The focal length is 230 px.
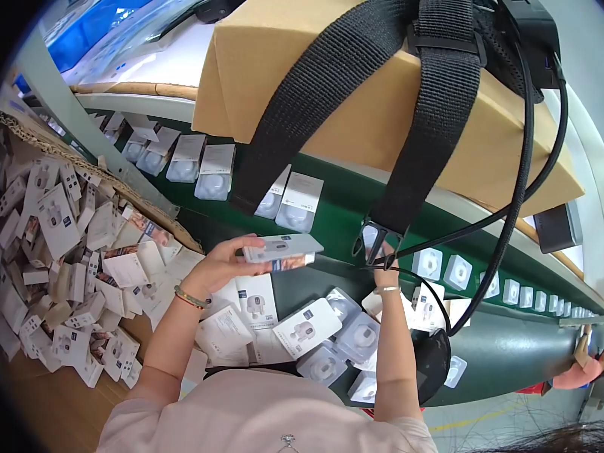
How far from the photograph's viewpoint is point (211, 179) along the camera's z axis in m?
0.576

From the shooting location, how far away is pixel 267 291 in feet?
1.645

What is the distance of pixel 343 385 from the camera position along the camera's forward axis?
0.476 meters

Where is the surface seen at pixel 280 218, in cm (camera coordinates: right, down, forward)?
(-5.3, -2.0, 57.6)

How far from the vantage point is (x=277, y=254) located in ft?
1.278

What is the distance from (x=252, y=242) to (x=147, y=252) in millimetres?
246

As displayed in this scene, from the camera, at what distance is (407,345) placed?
1.145 ft

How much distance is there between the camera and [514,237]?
180 mm

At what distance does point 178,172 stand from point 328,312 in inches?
21.44

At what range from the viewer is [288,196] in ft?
1.878

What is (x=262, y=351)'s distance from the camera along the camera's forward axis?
0.460 m

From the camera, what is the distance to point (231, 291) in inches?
18.27

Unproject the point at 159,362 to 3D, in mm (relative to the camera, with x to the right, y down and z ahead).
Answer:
(-229, 208, 265)

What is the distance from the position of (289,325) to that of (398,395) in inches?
10.48

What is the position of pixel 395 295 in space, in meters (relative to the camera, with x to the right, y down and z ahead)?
(0.178, 0.133, 0.405)

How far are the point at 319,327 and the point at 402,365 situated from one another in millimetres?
201

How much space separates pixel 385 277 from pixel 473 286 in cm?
44.5

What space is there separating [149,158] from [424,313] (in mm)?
896
